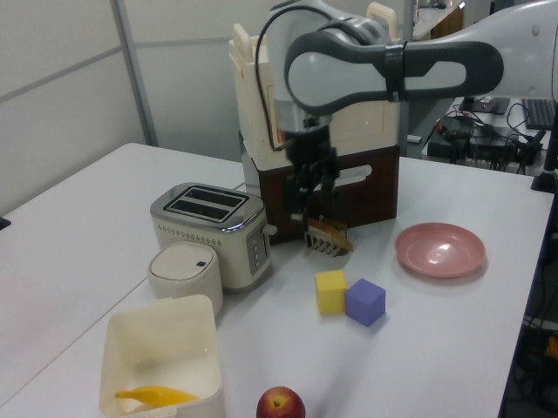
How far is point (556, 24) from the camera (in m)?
0.561
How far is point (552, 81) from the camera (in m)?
0.579
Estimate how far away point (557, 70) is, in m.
0.568
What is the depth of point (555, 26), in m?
0.561
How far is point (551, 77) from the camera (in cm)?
57.6
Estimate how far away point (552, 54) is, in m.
0.564
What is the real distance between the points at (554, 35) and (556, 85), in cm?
5.4
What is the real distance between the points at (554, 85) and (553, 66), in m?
0.024
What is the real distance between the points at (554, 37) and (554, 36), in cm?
0.1
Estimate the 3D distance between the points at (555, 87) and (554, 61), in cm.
3.2
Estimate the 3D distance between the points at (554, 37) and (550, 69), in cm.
3.2
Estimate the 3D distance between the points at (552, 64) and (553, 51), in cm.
1.3
